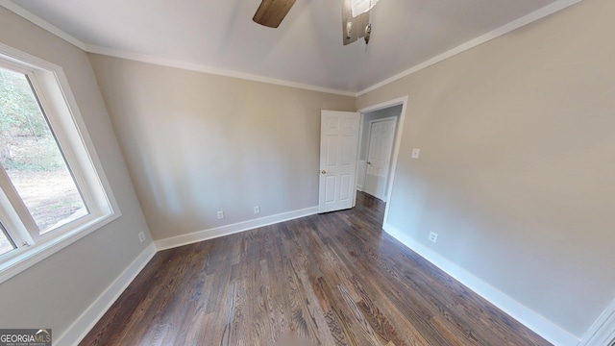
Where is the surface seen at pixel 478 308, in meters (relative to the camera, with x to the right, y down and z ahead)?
(1.54, 1.22, 1.39)

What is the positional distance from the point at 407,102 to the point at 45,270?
354cm

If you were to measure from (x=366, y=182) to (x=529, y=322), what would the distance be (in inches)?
112

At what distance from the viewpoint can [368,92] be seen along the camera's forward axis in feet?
8.48

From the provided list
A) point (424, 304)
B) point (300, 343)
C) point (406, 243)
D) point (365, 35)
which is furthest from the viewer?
point (406, 243)

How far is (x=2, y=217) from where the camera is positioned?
0.95 metres

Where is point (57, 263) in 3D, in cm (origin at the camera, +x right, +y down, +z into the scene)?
(-176, 64, 108)

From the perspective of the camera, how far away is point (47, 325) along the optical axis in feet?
3.29

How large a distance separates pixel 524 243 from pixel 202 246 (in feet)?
11.0

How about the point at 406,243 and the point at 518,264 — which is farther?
the point at 406,243

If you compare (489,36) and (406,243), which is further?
(406,243)

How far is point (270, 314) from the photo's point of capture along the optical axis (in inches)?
51.4

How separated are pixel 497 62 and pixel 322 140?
194 cm

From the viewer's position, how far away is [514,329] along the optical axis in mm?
1239

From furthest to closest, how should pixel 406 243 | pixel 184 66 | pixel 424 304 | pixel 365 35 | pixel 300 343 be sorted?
pixel 406 243
pixel 184 66
pixel 424 304
pixel 300 343
pixel 365 35

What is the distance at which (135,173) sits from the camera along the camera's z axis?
1.79m

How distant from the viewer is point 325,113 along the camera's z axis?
8.41 feet

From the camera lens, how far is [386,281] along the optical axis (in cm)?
163

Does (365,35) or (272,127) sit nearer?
(365,35)

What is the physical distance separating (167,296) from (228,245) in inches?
28.8

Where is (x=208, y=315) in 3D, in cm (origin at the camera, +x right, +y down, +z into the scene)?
(-85, 121, 131)

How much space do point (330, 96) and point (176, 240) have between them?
10.5 feet

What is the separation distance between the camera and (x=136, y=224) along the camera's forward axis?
1.80 m
